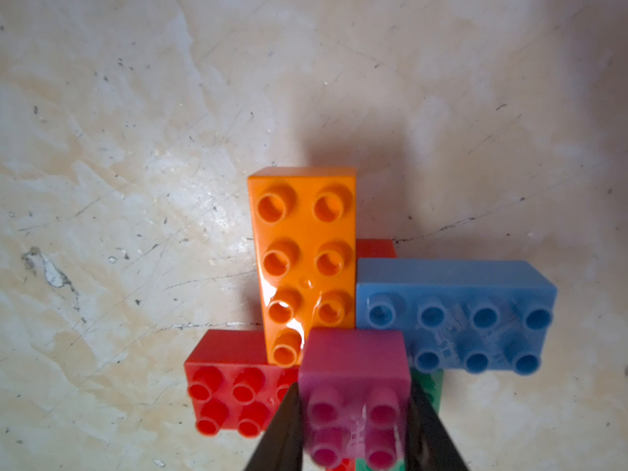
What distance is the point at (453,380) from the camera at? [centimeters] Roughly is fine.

The camera is 14 cm from the point at (453,380).

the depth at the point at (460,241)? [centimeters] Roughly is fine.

I'd estimate 12 cm.

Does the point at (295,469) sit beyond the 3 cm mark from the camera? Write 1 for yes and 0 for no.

1

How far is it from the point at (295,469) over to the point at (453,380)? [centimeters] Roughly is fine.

Around 11 cm.

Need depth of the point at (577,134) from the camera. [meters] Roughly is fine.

Its depth is about 0.10 m.

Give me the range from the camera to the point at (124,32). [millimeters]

I'd say 113 mm.

